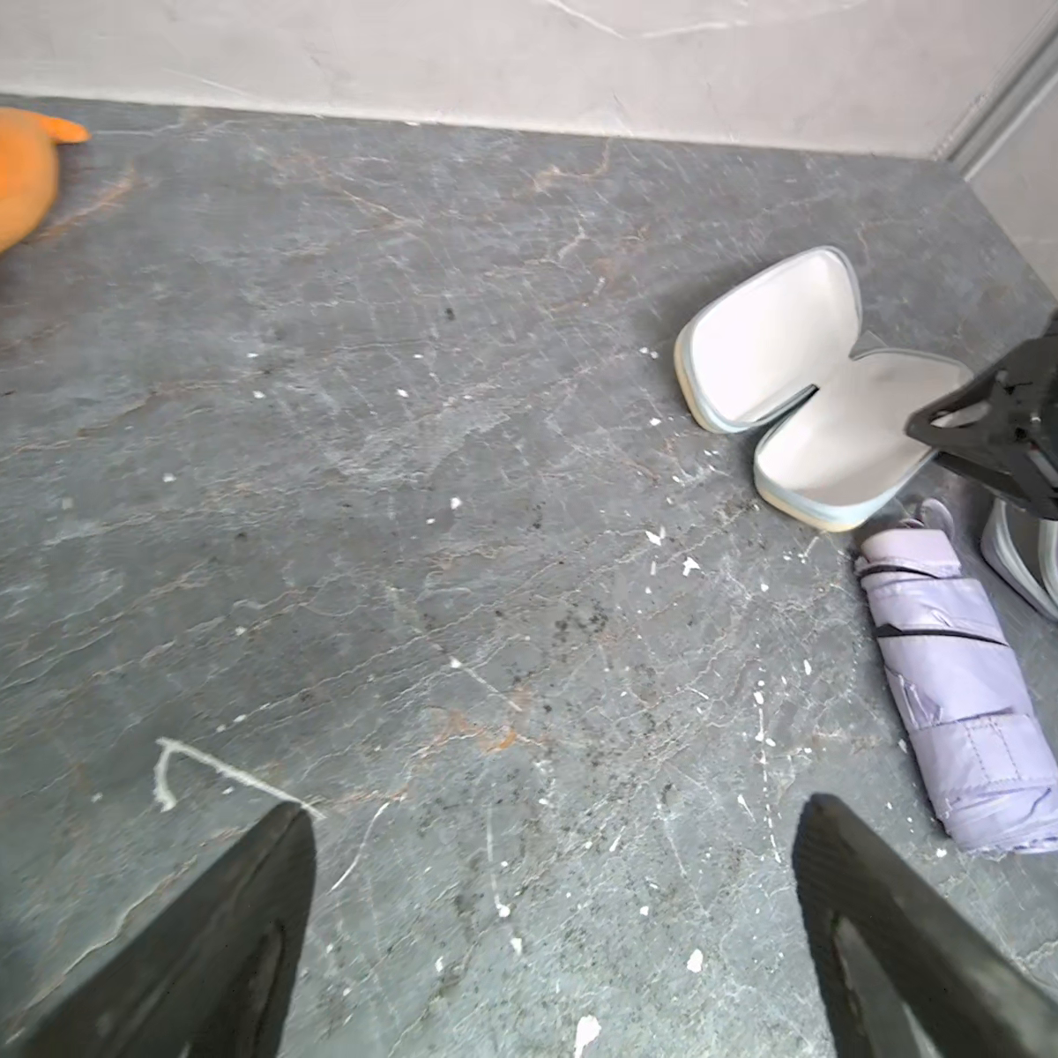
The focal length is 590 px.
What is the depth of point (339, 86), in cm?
41.9
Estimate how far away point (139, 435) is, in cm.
28.3
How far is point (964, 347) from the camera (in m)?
0.498
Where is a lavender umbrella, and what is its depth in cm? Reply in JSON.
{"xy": [954, 674], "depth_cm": 30.3}
